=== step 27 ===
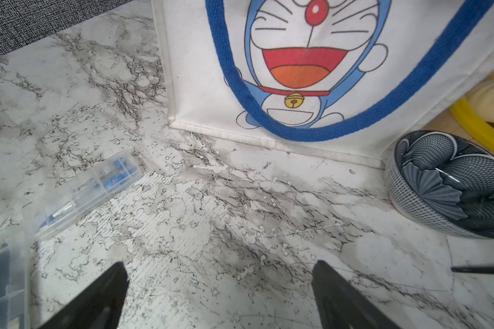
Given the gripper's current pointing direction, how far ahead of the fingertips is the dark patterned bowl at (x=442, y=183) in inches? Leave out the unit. 5.4
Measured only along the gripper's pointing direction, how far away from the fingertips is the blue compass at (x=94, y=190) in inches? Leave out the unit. 4.9
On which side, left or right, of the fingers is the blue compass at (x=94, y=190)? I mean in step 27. left
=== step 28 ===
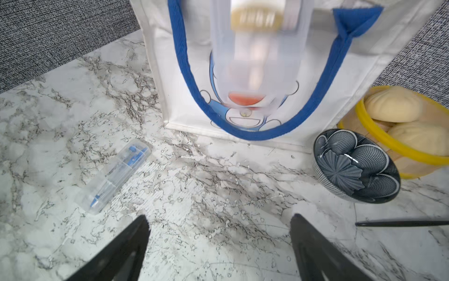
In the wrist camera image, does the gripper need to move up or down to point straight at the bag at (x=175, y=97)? up
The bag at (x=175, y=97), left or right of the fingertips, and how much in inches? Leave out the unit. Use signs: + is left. 3.2
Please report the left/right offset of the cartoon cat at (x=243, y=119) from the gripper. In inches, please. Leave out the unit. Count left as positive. -1.5
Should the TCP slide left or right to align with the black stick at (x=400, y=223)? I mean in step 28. right
